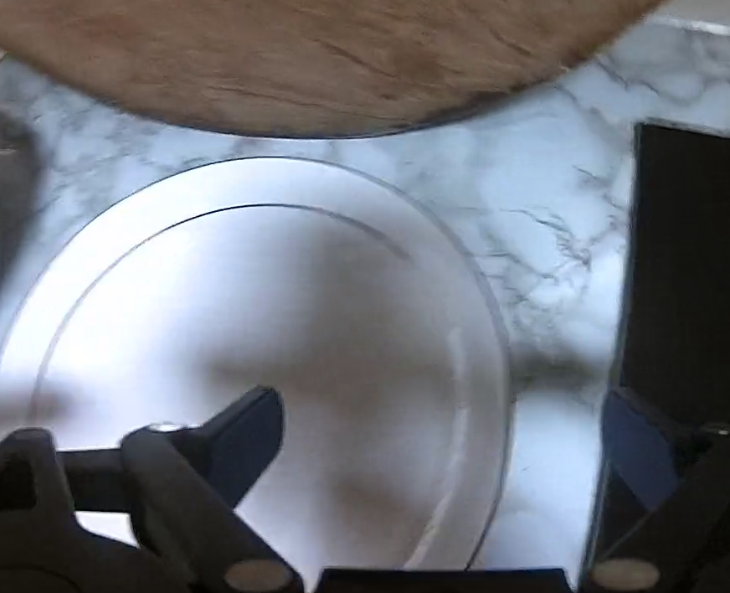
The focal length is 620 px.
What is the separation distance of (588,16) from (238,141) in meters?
0.18

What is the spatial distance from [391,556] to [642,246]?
0.15 meters

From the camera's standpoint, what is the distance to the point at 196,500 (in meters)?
0.08

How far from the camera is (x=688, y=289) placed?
218 millimetres

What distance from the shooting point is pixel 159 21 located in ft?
0.77

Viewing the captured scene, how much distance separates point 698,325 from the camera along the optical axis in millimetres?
211

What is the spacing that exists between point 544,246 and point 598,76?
0.10 m

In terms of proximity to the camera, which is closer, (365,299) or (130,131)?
(365,299)

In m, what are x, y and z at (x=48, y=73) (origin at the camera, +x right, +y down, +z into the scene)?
(-0.170, -0.112, 0.283)

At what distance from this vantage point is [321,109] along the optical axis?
0.885ft

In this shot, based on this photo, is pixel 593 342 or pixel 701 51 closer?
pixel 593 342

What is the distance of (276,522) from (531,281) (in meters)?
0.13

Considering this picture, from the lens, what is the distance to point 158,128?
32.1 centimetres

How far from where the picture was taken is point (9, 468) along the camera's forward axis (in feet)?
0.27

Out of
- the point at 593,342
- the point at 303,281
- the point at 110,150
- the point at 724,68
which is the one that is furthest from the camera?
the point at 110,150

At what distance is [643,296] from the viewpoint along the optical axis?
222 mm

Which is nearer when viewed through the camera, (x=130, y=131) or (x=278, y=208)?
(x=278, y=208)

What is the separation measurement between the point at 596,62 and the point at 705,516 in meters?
0.27

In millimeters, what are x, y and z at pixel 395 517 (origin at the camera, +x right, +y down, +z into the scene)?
(9, 75, 202)

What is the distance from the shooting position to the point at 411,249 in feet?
0.76

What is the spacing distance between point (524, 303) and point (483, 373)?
4.2cm

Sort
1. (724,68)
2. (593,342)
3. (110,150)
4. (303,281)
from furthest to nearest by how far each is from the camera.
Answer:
(110,150) > (724,68) > (303,281) > (593,342)

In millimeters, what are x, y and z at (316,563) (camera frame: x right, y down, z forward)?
(-19, 93, 204)
